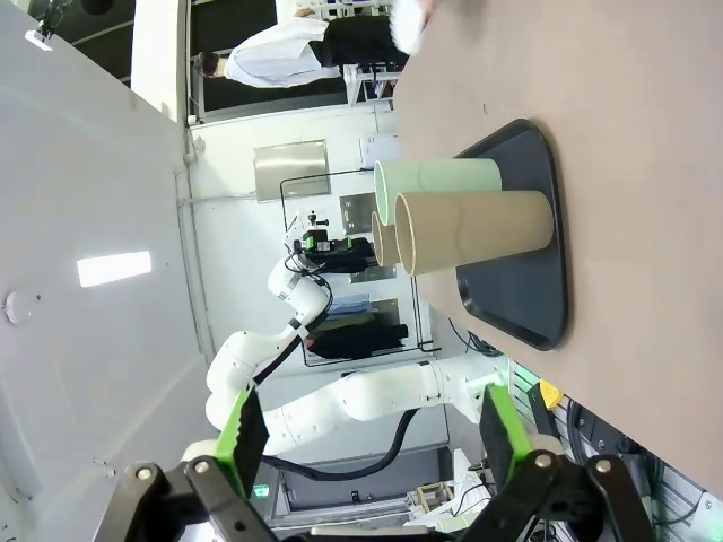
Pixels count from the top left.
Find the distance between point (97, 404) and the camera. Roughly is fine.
around 2.1 metres
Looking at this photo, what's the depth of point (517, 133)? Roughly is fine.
around 0.4 metres
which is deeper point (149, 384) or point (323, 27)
point (149, 384)
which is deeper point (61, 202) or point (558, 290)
point (61, 202)
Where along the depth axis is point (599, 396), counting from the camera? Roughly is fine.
around 0.3 metres
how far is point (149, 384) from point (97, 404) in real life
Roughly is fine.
around 0.8 metres
